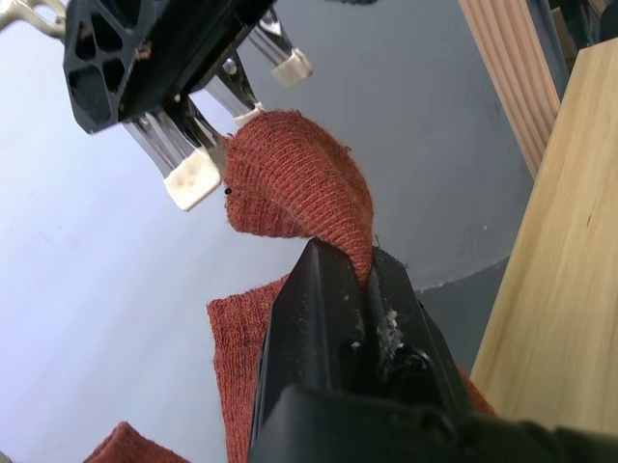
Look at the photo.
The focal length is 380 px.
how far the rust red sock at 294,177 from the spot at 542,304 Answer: about 23.4 cm
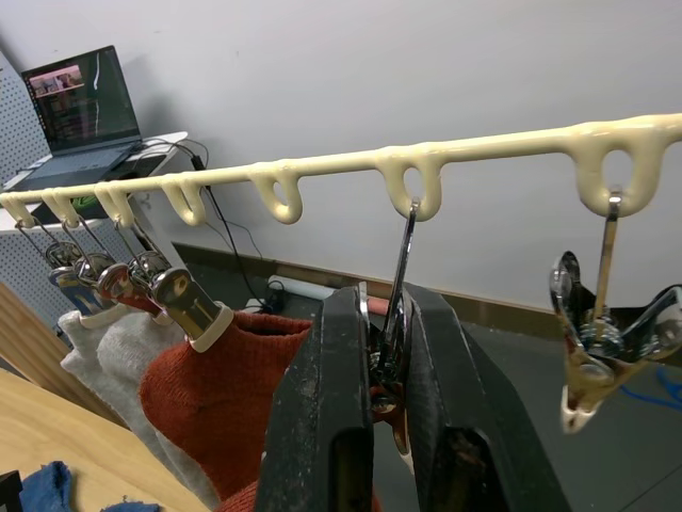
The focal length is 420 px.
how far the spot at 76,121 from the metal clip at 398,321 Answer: about 135.6 cm
